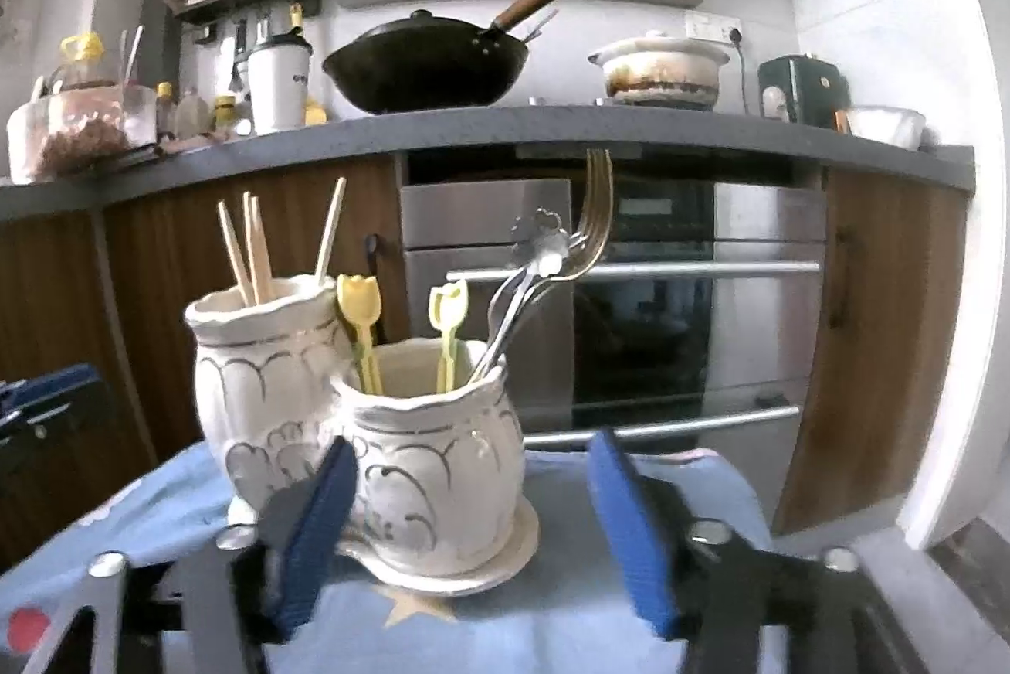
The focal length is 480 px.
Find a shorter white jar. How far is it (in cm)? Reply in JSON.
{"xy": [438, 488], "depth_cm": 18.6}
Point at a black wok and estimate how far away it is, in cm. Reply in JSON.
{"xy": [418, 62], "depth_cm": 65.2}
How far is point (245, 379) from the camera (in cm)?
19.8
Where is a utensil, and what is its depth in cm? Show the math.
Pixel: (357, 292)
Edges: (358, 276), (360, 378)
Size in pixels = √((360 - 358)² + (378 - 276)²) = 102 px
Real size ≈ 4.9 cm
Distance from the camera = focal length × real size / size in pixels = 480 × 4.9 / 102 = 23.1 cm
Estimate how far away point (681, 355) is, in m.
0.596
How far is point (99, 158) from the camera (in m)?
0.466
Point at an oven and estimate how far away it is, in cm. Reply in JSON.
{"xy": [683, 345], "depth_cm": 59.3}
